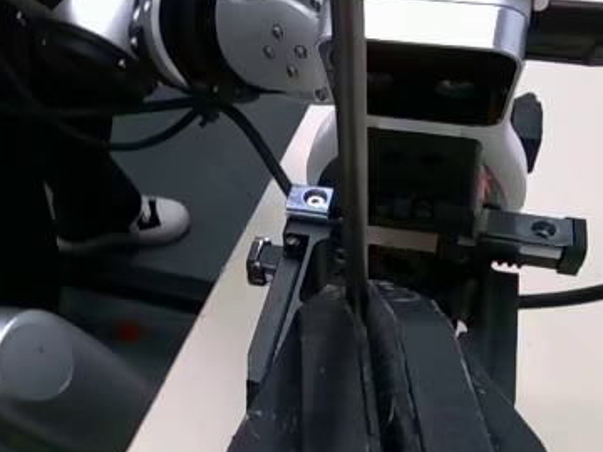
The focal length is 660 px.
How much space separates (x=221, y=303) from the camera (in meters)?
0.34

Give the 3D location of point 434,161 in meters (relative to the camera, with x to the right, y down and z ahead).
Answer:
(0.032, -0.015, 0.160)

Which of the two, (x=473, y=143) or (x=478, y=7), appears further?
(x=473, y=143)

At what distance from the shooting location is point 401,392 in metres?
0.07

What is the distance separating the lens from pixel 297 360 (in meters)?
0.07

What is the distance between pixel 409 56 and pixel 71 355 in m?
0.39

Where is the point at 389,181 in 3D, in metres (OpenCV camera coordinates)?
(0.022, -0.011, 0.163)

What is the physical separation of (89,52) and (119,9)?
0.03 metres

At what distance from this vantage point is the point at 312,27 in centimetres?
26.0

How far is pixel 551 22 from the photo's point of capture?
0.449 ft

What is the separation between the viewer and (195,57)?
303mm

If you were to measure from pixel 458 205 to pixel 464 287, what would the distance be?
0.02 m

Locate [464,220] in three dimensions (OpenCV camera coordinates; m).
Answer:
(0.041, -0.001, 0.163)

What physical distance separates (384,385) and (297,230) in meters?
0.10

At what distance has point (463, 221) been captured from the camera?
16.3cm

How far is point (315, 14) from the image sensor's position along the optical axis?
259 mm

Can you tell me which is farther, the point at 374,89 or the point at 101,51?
the point at 101,51

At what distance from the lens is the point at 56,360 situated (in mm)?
436

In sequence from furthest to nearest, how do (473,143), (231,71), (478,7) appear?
(231,71)
(473,143)
(478,7)

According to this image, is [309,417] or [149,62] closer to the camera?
[309,417]

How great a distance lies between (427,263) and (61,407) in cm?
34.2

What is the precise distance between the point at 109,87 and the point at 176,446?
17.9 cm

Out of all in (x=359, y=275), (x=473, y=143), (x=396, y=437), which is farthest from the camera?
(x=473, y=143)
